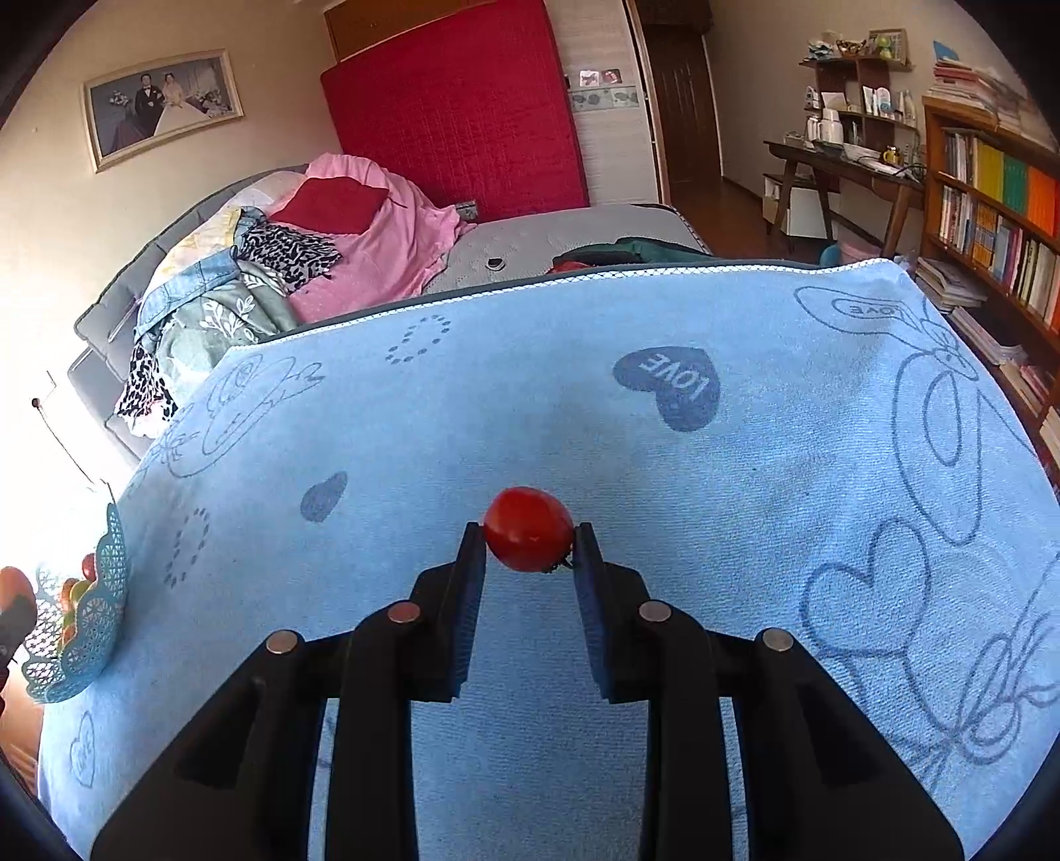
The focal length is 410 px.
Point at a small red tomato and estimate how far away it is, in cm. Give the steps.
Location: (528, 538)
Opposite edges: (481, 525), (572, 534)
Size in the image = √((572 − 481)² + (534 − 525)²) = 91 px
Actual size ≈ 2.7 cm
Depth = focal length × actual size / size in the image = 410 × 2.7 / 91 = 12.2 cm
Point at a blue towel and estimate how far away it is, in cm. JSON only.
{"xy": [596, 424], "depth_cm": 21.5}
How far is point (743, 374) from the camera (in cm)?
21.4
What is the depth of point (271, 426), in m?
0.28
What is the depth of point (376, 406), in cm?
27.0
